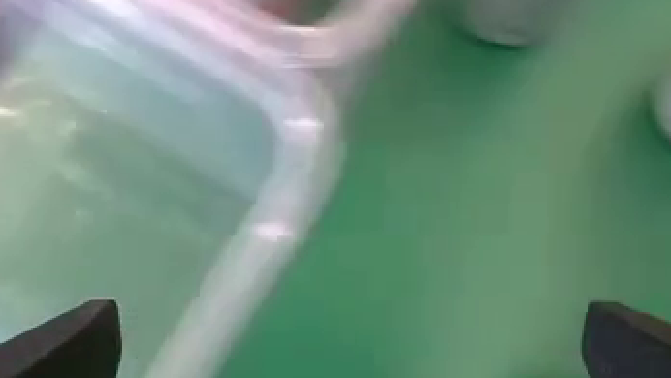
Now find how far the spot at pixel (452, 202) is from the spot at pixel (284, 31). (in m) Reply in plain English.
They're about 0.173 meters apart.
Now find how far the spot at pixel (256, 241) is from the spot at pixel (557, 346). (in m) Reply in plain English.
They're about 0.209 meters apart.
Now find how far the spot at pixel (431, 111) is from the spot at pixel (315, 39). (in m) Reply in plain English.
They're about 0.165 meters apart.
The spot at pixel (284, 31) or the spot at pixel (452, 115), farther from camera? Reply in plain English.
The more distant is the spot at pixel (452, 115).
